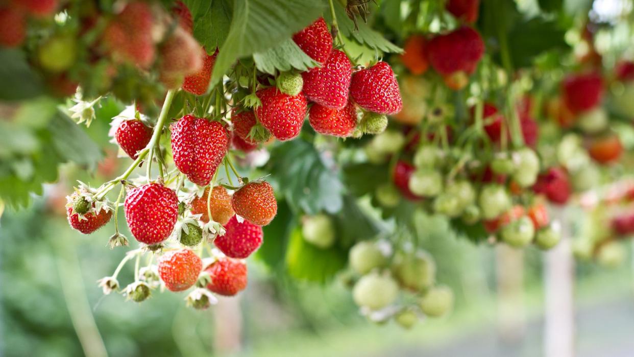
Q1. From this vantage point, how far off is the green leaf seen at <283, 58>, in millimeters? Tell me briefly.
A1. The depth of the green leaf seen at <283, 58> is 490mm.

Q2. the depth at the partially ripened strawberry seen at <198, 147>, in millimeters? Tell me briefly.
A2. From the viewpoint of this photo, the partially ripened strawberry seen at <198, 147> is 500mm away.

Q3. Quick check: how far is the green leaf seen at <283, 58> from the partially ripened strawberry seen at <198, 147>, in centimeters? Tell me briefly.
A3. Straight-line distance, the green leaf seen at <283, 58> to the partially ripened strawberry seen at <198, 147>: 6.6cm.

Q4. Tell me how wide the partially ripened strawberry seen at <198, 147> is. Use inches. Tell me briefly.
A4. Side to side, the width of the partially ripened strawberry seen at <198, 147> is about 1.2in.

